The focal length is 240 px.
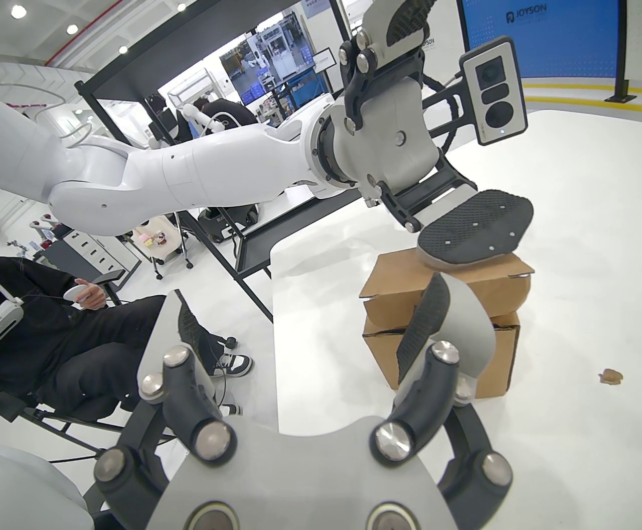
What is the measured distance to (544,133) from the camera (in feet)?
1.167

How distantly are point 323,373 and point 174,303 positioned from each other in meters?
0.175

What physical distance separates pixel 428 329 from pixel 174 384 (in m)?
0.082

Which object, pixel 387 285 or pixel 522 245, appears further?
pixel 522 245

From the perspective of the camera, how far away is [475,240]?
127 millimetres

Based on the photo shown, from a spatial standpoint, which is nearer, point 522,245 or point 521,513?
point 521,513

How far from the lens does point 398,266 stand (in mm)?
160

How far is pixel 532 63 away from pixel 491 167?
2514mm

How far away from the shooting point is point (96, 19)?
2859 mm

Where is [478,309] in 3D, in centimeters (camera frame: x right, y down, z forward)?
(5.4, 1.5, 7.7)

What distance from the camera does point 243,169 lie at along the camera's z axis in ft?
0.858

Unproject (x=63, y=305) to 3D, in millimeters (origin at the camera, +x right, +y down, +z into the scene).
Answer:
(-793, 132, 726)

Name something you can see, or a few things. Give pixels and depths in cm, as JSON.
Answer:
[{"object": "brown carton", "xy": [391, 282], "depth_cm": 14.6}]

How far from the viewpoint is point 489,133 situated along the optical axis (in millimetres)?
177

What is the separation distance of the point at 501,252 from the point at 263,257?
744mm

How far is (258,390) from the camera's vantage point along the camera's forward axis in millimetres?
1012

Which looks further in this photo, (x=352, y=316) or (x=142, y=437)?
(x=352, y=316)

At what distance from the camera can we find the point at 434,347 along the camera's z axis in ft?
0.233
